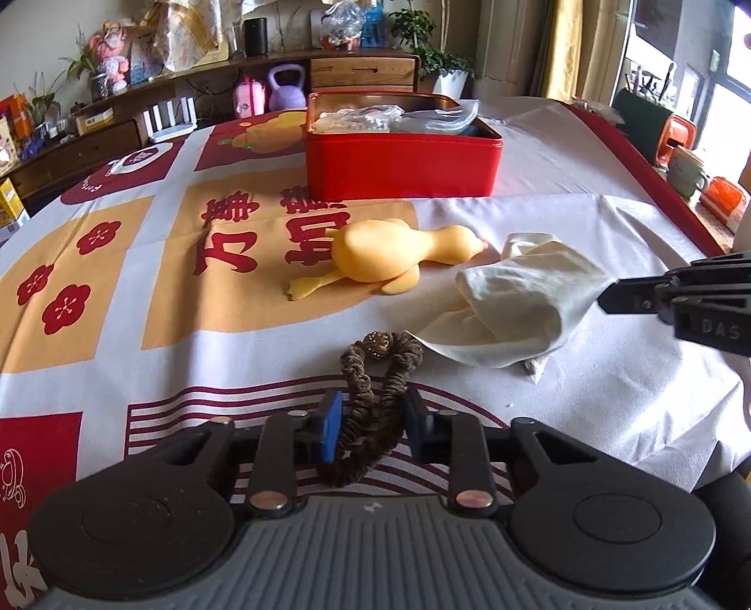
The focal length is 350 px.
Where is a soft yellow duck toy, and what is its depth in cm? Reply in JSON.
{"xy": [369, 250], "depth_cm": 20.4}
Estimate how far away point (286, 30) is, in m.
1.351
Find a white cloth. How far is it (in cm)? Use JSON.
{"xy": [528, 301], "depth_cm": 16.1}
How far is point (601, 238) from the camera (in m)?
0.289
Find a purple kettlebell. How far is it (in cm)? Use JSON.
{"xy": [285, 96], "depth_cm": 135.6}
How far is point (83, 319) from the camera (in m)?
0.196
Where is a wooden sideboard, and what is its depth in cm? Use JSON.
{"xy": [358, 75], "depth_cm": 134.9}
